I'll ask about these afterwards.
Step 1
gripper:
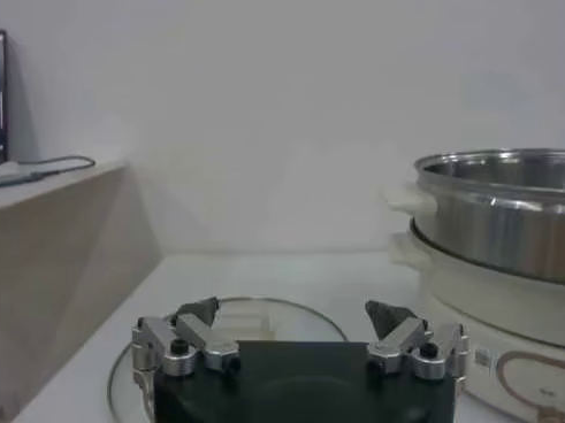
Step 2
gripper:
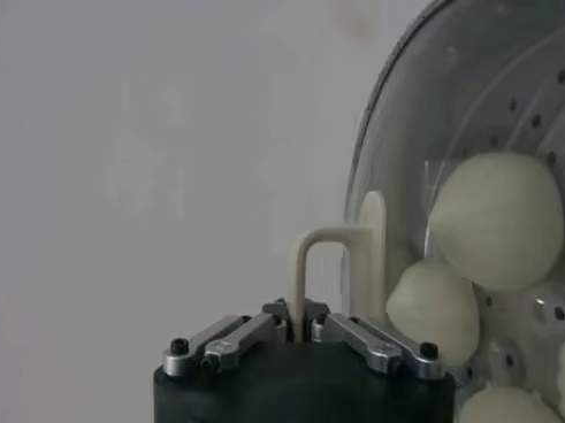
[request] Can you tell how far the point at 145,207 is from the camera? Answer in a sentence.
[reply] In camera coordinates, the point at 145,207 has a depth of 0.480 meters.
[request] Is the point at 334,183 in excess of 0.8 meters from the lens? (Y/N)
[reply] N
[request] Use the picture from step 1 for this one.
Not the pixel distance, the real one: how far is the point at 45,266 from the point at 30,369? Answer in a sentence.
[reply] The segment joining the point at 45,266 and the point at 30,369 has a length of 0.265 meters.
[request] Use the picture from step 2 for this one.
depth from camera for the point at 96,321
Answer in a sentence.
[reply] The camera is separated from the point at 96,321 by 0.465 meters.
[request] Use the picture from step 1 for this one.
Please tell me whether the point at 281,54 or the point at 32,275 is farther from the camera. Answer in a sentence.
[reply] Of the pair the point at 281,54 and the point at 32,275, the one farther out is the point at 32,275.
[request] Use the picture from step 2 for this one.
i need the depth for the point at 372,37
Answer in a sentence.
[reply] Measured from the camera, the point at 372,37 is 0.514 meters away.
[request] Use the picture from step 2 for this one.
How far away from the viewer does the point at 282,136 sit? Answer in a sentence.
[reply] The point at 282,136 sits 0.501 meters from the camera.
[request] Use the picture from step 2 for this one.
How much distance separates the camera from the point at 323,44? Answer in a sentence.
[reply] The distance from the camera to the point at 323,44 is 0.508 meters.
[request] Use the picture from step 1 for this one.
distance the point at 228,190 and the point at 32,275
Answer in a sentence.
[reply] The real-world distance between the point at 228,190 and the point at 32,275 is approximately 0.468 meters.
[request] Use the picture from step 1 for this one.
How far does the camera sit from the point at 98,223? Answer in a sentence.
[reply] The distance between the camera and the point at 98,223 comes out to 0.759 meters.
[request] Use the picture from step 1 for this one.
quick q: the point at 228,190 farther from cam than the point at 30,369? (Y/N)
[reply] N
